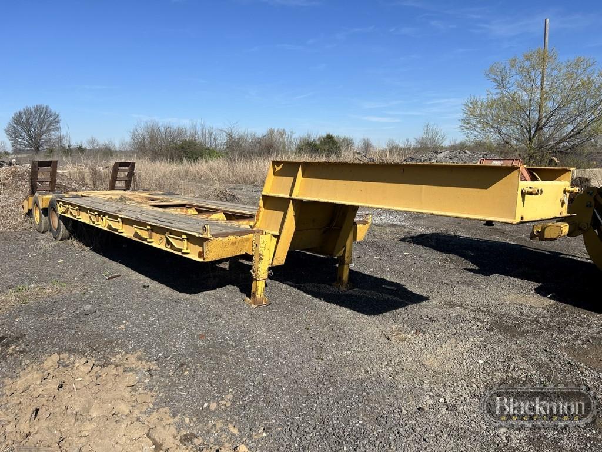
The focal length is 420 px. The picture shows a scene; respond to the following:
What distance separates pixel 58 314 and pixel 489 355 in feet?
14.4

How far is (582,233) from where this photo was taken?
568 cm

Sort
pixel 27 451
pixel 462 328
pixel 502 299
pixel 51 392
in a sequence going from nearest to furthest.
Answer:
1. pixel 27 451
2. pixel 51 392
3. pixel 462 328
4. pixel 502 299

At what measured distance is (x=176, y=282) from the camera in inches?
227

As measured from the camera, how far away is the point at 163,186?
1485cm

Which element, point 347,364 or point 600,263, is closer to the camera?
point 347,364

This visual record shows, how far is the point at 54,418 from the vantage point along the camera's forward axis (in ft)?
9.18

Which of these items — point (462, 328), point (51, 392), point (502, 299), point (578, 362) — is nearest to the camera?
point (51, 392)

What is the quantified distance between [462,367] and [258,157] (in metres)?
20.7

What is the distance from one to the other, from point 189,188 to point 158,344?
11950 millimetres

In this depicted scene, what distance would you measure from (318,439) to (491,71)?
1731cm

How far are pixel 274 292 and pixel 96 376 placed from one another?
242 centimetres

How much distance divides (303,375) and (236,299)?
183cm

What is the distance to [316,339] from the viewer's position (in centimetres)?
409

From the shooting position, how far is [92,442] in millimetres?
2594

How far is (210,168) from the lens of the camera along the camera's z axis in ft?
67.2

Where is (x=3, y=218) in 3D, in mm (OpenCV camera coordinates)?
(-6821, -182, 9711)

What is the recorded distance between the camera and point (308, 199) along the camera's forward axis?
436cm

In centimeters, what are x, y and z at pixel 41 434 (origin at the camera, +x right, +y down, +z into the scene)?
(-162, 130, 264)

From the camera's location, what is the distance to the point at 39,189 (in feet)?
33.0

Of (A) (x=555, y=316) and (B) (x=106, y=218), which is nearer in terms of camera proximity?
(A) (x=555, y=316)

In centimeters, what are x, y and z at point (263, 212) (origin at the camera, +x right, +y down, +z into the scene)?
(-44, -16, 487)
